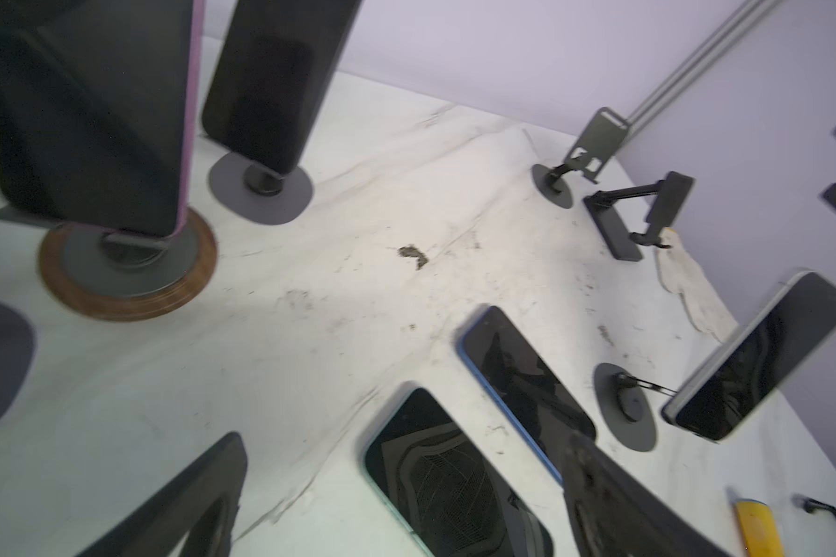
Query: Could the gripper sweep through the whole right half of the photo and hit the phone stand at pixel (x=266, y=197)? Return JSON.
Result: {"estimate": "no"}
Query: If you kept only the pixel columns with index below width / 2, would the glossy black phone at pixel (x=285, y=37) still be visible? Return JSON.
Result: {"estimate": "yes"}
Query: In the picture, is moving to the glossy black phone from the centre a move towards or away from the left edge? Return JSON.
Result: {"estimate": "towards"}
